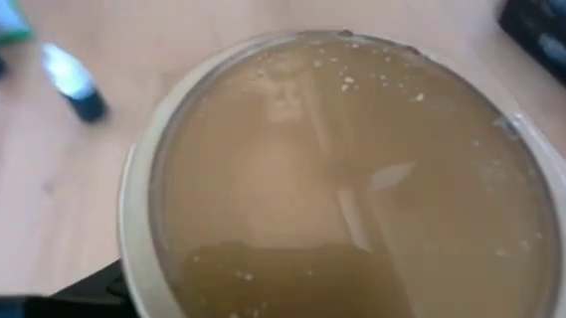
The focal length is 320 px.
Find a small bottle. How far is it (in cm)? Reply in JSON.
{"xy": [70, 78], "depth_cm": 17.6}
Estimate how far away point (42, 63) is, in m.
0.232
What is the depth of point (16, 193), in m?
0.178
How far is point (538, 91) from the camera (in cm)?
22.2
